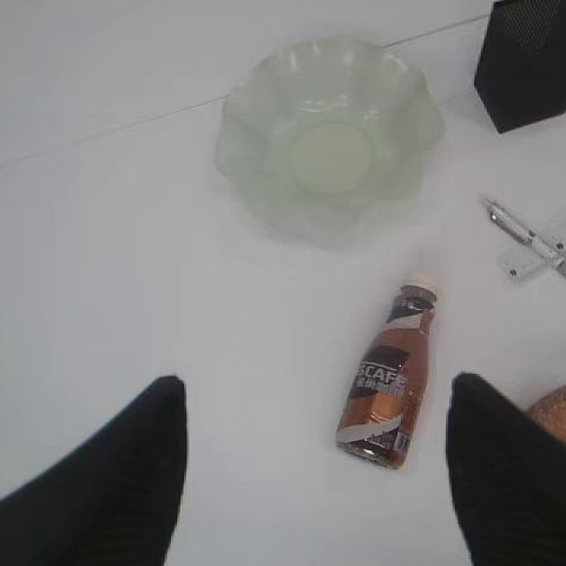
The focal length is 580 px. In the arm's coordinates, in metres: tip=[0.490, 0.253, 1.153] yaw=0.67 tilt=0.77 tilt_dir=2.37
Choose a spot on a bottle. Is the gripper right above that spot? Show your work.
Bottle: at (374, 430)
Spot straight below the gripper: (365, 485)
Gap right in the image ≈ 0.010 m
Gap up in the image ≈ 0.037 m
Image right, in the arm's axes = (cos(yaw), sin(yaw)) = (cos(0.67), sin(0.67)) = (0.784, 0.621)
Image up, in the arm's axes = (-sin(yaw), cos(yaw)) = (-0.621, 0.784)
Move = gap right × image right + gap up × image up = 0.010 × (0.784, 0.621) + 0.037 × (-0.621, 0.784) = (-0.015, 0.035) m
New position = tip + move = (0.490, 0.253) + (-0.015, 0.035) = (0.475, 0.288) m
Length of the move = √((-0.015)² + 0.035²) = 0.038 m
Lined up (within 0.02 m)? 0.038 ≥ 0.02, so no
